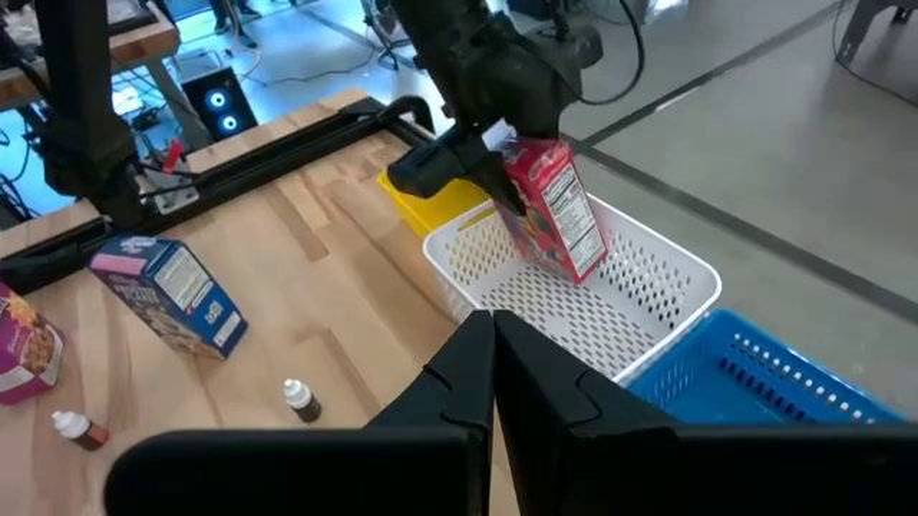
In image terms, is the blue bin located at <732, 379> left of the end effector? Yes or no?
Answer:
No.
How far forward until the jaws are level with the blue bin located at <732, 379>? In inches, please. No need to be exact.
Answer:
About 8 inches.
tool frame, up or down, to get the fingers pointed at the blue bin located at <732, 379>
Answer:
Down.
